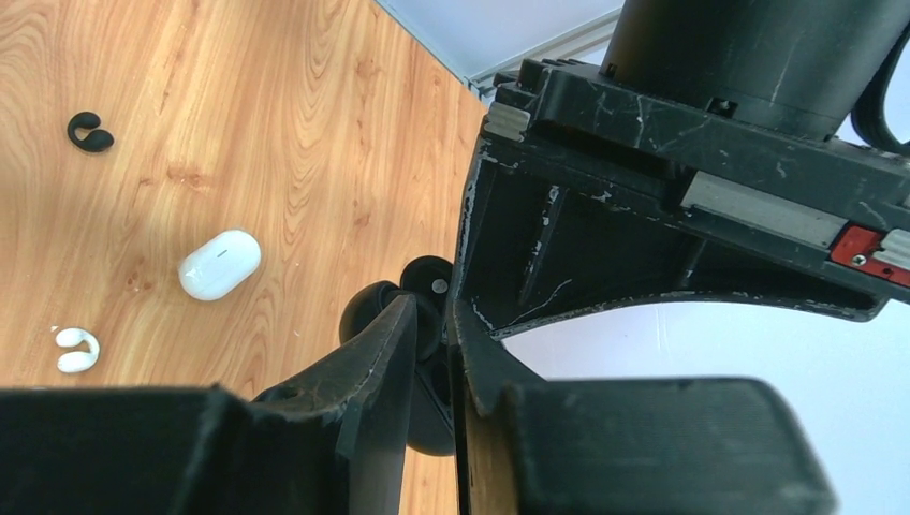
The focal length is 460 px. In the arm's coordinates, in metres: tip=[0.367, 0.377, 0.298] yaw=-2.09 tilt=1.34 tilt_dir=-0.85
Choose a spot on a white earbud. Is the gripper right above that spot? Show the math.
White earbud: pixel (77, 359)
Spot straight below the gripper: (432, 310)
Gap right in the image: about -0.020 m
Gap up in the image: about -0.006 m
Image right, in the arm's axes = (cos(yaw), sin(yaw)) = (cos(-2.09), sin(-2.09)) = (-0.496, -0.868)
Image up, in the arm's axes = (-sin(yaw), cos(yaw)) = (0.868, -0.496)
Move = gap right * image right + gap up * image up = -0.020 * (-0.496, -0.868) + (-0.006) * (0.868, -0.496) = (0.005, 0.020) m
Target = tip + move = (0.367, 0.377) + (0.005, 0.020) = (0.372, 0.397) m
Length of the move = sqrt(0.005^2 + 0.020^2) = 0.021 m
Lined up (within 0.02 m)? 0.021 >= 0.02, so no
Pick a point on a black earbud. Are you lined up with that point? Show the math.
Black earbud: pixel (99, 140)
Spot straight below the gripper: (432, 310)
Gap right in the image: about -0.038 m
Gap up in the image: about 0.142 m
Image right, in the arm's axes = (cos(yaw), sin(yaw)) = (cos(-2.09), sin(-2.09)) = (-0.496, -0.868)
Image up, in the arm's axes = (-sin(yaw), cos(yaw)) = (0.868, -0.496)
Move = gap right * image right + gap up * image up = -0.038 * (-0.496, -0.868) + 0.142 * (0.868, -0.496) = (0.142, -0.037) m
Target = tip + move = (0.367, 0.377) + (0.142, -0.037) = (0.509, 0.340) m
Length of the move = sqrt(0.142^2 + (-0.037)^2) = 0.147 m
Lined up (within 0.02 m)? 0.147 >= 0.02, so no
